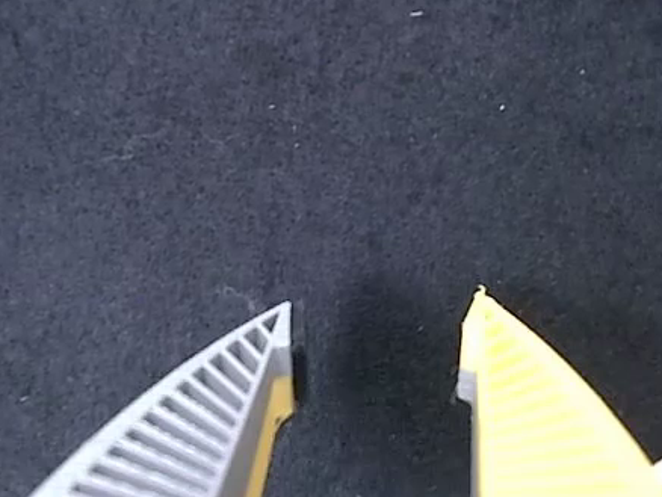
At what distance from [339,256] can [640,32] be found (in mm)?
71

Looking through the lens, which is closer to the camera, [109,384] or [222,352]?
[222,352]

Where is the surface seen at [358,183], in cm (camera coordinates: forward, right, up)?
(13.5, 0.6, 1.3)

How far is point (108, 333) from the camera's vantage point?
0.467 ft

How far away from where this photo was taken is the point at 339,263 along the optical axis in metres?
0.136

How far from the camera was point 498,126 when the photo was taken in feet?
0.430

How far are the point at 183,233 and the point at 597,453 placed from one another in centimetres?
8.7

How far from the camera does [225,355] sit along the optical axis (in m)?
0.111

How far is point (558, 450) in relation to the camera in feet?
0.298

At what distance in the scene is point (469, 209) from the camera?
132 millimetres

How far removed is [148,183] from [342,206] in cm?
4.0

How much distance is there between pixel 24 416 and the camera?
145 mm

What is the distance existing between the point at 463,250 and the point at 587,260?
0.076 ft

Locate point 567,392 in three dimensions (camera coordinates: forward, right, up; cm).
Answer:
(10.1, 3.5, -2.1)

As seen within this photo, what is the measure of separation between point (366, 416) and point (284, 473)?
20 millimetres

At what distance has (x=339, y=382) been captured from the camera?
137mm

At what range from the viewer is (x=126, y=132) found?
0.462ft

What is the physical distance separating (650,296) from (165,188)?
9.6 cm

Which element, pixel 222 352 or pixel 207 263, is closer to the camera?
pixel 222 352

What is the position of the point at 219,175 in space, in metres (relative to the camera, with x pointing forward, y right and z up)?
(0.139, -0.022, 0.015)
